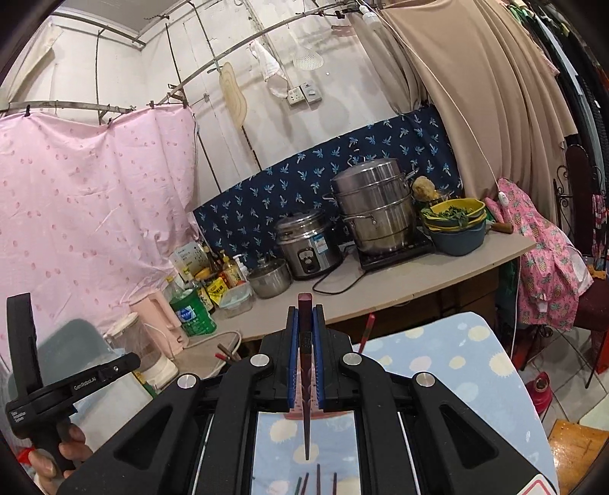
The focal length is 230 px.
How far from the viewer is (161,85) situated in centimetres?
101.6

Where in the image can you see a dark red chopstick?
(305, 381)

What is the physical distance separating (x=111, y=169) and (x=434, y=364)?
1.351m

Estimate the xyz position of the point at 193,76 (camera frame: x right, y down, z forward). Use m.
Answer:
(-0.628, -1.006, 0.922)

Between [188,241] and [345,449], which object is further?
[188,241]

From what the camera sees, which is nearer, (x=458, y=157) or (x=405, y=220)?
(x=405, y=220)

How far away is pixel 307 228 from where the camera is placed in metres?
0.938

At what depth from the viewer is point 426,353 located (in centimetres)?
42.9

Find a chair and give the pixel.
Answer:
(586,289)

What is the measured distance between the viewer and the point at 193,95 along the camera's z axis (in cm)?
111.1

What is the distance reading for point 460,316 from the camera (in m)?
0.473

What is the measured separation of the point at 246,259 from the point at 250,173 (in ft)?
1.660

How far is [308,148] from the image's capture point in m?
1.172

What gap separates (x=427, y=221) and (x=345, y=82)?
0.899 m

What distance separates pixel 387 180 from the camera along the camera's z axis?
2.373 ft

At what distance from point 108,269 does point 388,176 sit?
106.8cm

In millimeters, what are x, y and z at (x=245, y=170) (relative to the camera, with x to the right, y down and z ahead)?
(-345, -486, 1251)

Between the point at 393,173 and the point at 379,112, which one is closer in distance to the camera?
the point at 393,173

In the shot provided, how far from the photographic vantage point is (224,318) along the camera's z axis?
947 mm
